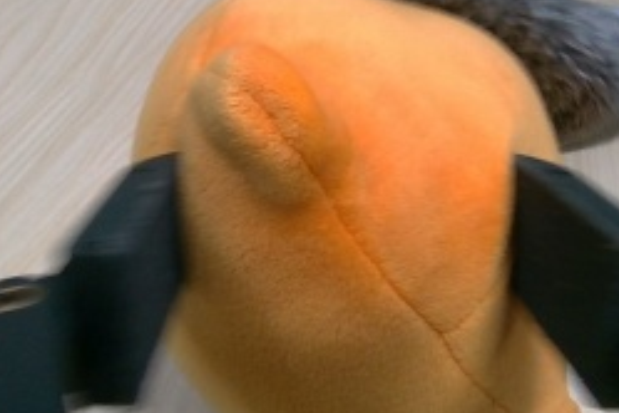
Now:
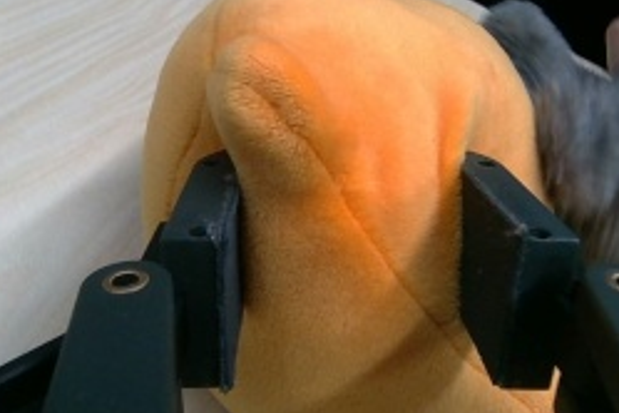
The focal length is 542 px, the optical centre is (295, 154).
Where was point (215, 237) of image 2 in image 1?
on the gripper
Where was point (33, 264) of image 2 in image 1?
hidden
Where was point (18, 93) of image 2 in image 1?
out of view
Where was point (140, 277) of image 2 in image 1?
on the gripper
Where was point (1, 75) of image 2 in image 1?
out of view
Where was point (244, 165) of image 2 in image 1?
on the gripper
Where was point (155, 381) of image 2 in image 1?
on the gripper
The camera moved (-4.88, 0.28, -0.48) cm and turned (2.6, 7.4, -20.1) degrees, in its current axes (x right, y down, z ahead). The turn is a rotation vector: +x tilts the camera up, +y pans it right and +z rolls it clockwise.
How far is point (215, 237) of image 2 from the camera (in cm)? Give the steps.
In image 1: it moves with the camera, so can't triangulate
Depth by eye ≈ 7.4 cm
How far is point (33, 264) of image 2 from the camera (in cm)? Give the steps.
In image 1: hidden, so can't triangulate
Depth by eye ≈ 16.5 cm
